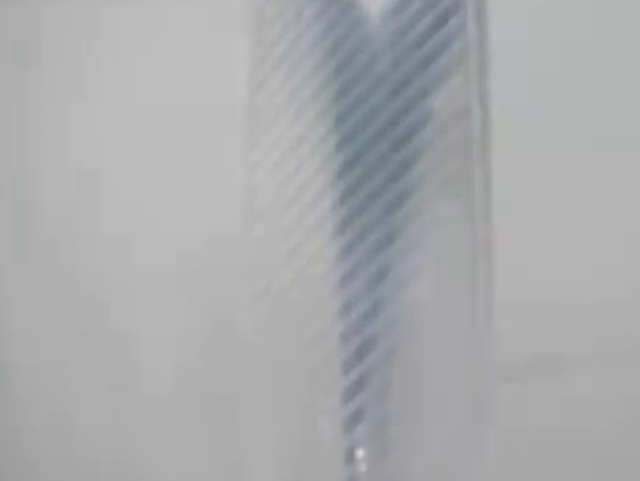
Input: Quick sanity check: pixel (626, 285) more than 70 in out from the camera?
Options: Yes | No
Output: No
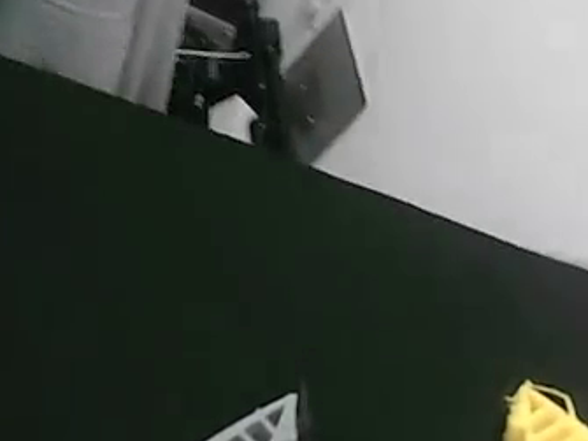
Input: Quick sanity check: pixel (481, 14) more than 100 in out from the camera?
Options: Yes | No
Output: No
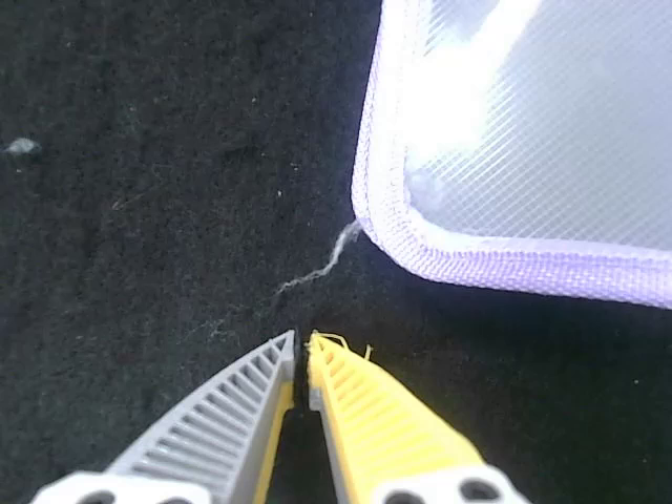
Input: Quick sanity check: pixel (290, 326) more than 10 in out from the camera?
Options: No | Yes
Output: No
